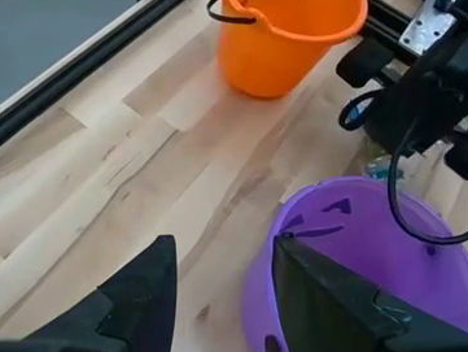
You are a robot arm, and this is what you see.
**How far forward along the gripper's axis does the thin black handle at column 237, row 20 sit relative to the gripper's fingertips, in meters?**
Roughly 0.351 m.

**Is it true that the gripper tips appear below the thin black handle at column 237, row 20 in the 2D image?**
Yes.

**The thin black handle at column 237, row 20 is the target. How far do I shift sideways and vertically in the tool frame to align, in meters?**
Go 0.039 m right and 0.062 m up.

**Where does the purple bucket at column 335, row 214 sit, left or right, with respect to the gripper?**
Right, that's it.

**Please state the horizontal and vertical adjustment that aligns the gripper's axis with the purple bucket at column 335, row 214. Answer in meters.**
Move 0.125 m right and 0.108 m down.

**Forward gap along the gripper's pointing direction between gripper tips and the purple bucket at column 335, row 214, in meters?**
0.257 m in the pointing direction.

